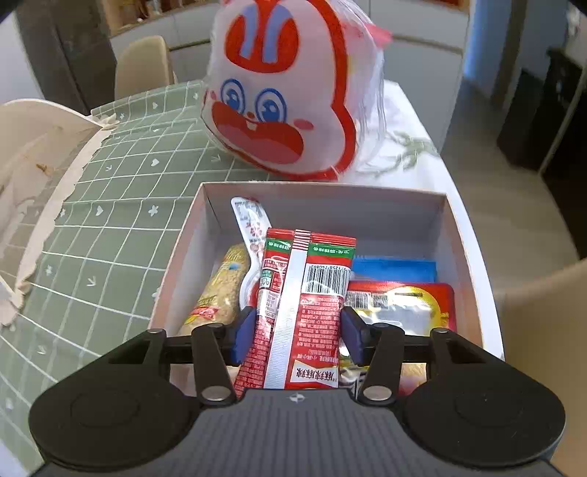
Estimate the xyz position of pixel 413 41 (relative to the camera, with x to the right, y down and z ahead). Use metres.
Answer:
(0.479, -0.853, 0.816)

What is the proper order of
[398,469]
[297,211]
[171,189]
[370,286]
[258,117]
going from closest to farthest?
[398,469], [370,286], [297,211], [258,117], [171,189]

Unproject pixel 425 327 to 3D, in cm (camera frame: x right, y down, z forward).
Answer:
(8.3, 5.2, 16.0)

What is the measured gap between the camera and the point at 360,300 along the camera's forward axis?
170mm

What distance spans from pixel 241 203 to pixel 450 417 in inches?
7.57

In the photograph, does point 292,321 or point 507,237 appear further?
point 507,237

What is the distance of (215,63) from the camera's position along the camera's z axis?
9.10 inches

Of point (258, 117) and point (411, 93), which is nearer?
point (258, 117)

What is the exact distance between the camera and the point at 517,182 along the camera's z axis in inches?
55.86

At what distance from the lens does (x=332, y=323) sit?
139 mm

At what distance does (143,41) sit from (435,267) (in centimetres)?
120.2

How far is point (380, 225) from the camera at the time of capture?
0.710 feet

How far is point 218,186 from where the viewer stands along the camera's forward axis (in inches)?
8.04

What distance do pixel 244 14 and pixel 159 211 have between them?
231mm

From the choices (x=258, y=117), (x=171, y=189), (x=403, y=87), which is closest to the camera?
(x=258, y=117)

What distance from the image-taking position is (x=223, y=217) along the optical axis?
0.226 meters

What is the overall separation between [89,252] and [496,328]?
1.416 ft

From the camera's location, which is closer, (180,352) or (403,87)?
(180,352)

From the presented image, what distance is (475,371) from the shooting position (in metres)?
0.055

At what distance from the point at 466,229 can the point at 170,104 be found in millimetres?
535

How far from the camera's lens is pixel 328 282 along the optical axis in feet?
0.497

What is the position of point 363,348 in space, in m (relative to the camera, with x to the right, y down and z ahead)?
(0.023, 0.035, 0.088)

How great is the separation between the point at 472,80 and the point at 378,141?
11.161ft
